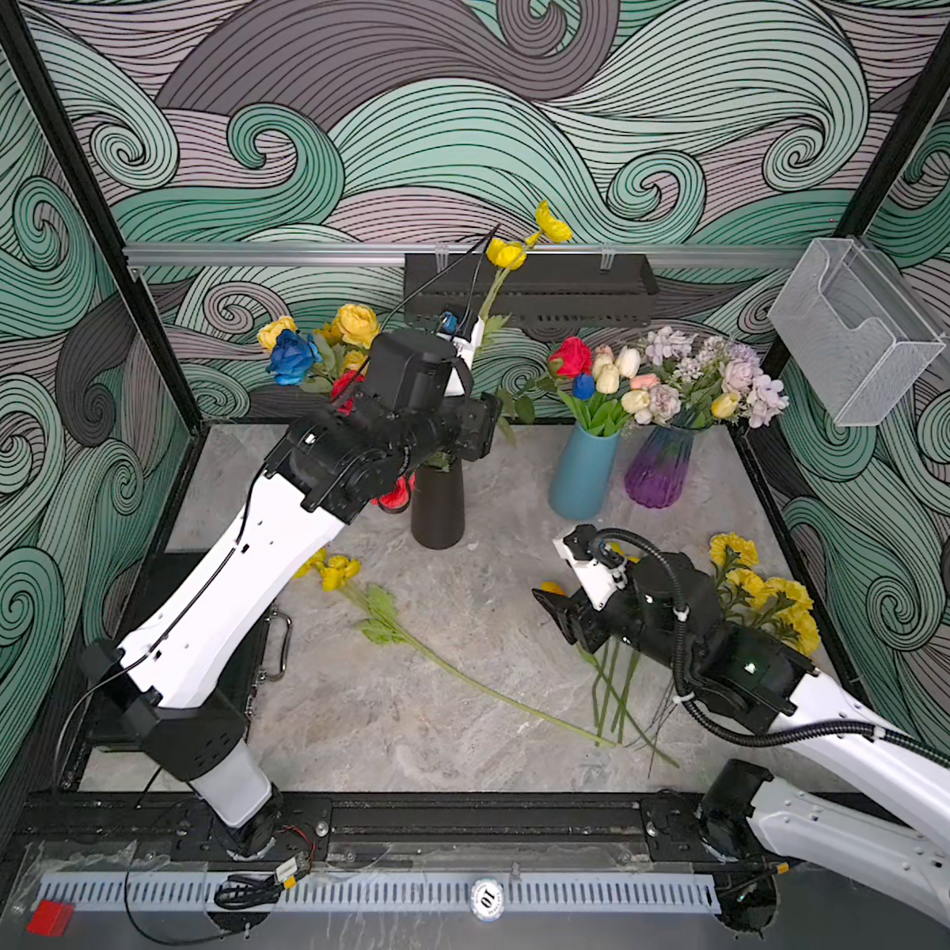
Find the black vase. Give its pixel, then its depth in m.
(437, 513), 1.012 m
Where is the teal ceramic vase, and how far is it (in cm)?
(583, 467), 96.6 cm
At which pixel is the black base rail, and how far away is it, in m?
(685, 822), 0.750 m
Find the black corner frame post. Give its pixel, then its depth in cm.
(764, 378), 88.0 cm
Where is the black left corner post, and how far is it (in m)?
(155, 340), 1.087 m
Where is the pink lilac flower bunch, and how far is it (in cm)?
(702, 378), 90.6 cm
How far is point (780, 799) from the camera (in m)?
0.619
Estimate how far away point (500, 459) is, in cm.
117.7
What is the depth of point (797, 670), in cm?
51.3
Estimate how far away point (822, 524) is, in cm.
103.1
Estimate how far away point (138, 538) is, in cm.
106.4
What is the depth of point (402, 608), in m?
0.959
